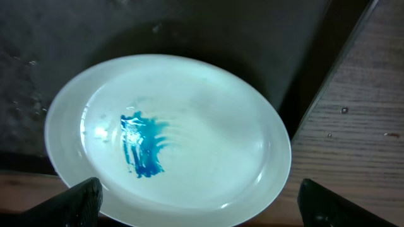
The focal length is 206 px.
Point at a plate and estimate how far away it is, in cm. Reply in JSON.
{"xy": [170, 139], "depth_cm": 16.4}
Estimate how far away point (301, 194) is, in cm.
9.2
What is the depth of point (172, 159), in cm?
17.6
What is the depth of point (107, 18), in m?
0.120
